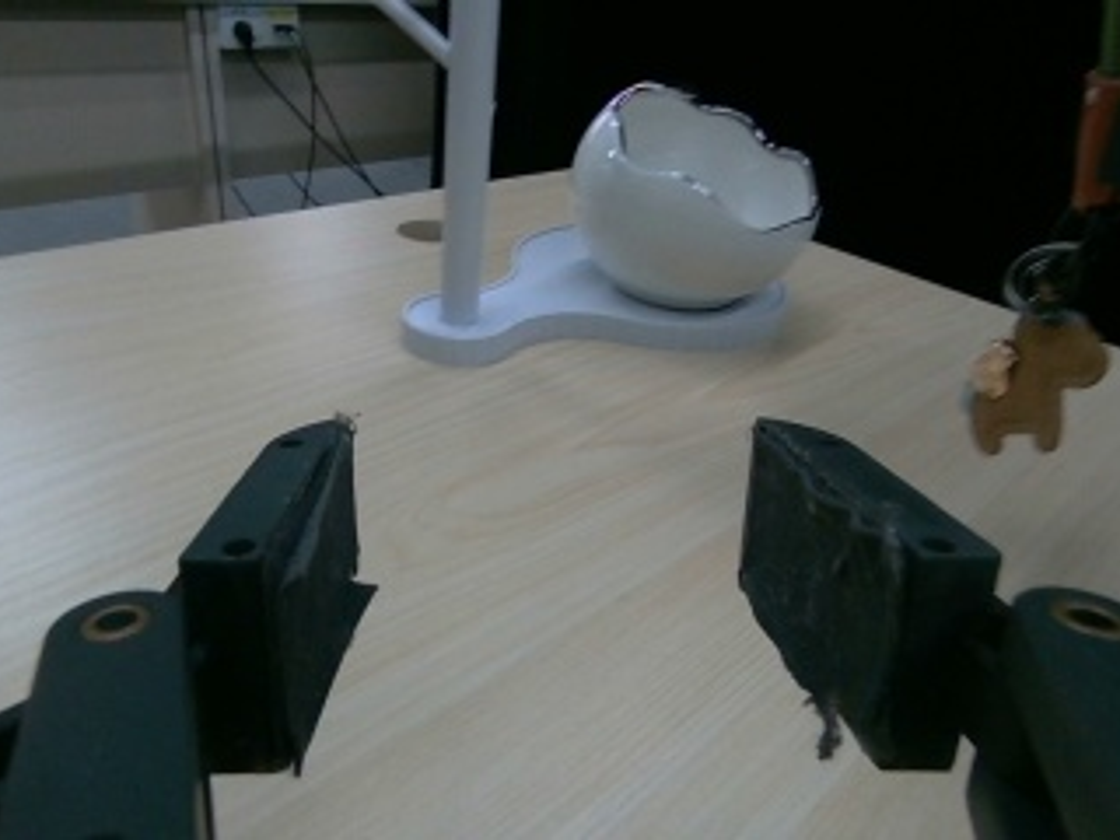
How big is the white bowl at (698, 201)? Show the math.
True span ≈ 12.2 cm
Opposite edges: (580, 151), (793, 257)
Span in pixels = √((793 − 580)² + (257 − 151)²) = 238 px
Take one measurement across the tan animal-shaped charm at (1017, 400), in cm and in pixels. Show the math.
True span ≈ 4.9 cm
Opposite edges: (987, 449), (1072, 316)
Span in pixels = √((1072 − 987)² + (449 − 316)²) = 158 px
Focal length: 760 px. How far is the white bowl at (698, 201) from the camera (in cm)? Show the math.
Distance from the camera = focal length × true span ÷ span in pixels = 760 × 12.2 ÷ 238 = 39.0 cm
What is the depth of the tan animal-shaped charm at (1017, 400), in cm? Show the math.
Distance from the camera = focal length × true span ÷ span in pixels = 760 × 4.9 ÷ 158 = 23.6 cm
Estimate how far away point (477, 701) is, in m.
0.21
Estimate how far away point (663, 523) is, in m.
0.29
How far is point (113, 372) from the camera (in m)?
0.35
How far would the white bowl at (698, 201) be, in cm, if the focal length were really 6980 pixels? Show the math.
Distance from the camera = focal length × true span ÷ span in pixels = 6980 × 12.2 ÷ 238 = 357.8 cm
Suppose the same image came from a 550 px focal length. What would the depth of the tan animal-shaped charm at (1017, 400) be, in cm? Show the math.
Distance from the camera = focal length × true span ÷ span in pixels = 550 × 4.9 ÷ 158 = 17.1 cm
